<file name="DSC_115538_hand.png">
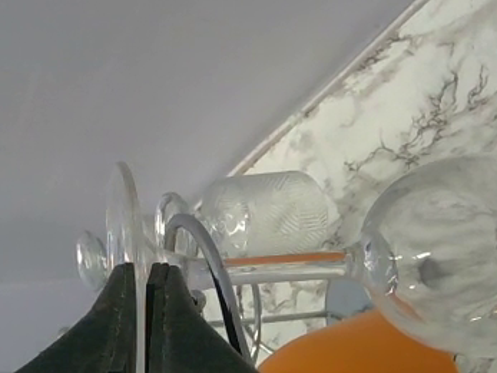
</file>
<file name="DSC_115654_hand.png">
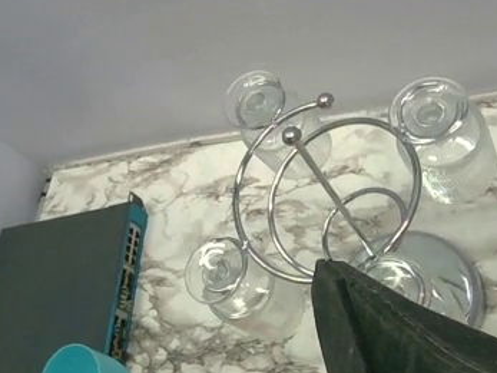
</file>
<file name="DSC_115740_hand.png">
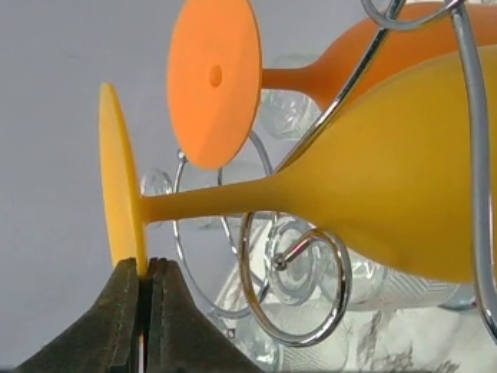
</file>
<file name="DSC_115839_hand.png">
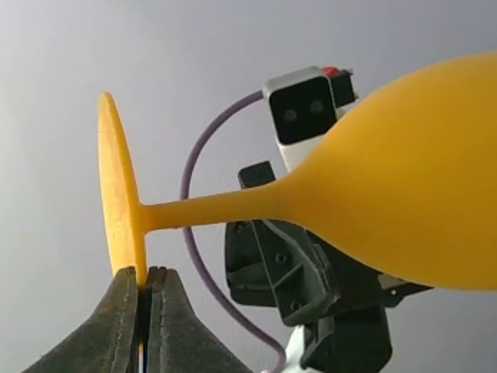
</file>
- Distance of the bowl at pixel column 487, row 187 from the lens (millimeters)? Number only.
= 159
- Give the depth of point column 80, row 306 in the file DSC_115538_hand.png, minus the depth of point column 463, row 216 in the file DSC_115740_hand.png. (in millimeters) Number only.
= 928
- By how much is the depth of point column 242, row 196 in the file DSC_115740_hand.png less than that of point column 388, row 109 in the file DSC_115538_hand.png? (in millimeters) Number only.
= 384
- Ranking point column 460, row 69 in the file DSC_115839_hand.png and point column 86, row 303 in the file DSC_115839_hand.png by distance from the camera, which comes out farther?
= point column 86, row 303 in the file DSC_115839_hand.png
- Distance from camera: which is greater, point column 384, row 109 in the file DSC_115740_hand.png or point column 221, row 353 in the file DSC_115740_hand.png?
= point column 384, row 109 in the file DSC_115740_hand.png
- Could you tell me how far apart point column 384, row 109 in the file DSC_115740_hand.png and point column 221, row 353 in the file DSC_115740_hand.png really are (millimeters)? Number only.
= 107
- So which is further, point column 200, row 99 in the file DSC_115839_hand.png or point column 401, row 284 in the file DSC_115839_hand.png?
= point column 200, row 99 in the file DSC_115839_hand.png
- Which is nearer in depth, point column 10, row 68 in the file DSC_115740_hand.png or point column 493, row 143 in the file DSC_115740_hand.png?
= point column 493, row 143 in the file DSC_115740_hand.png
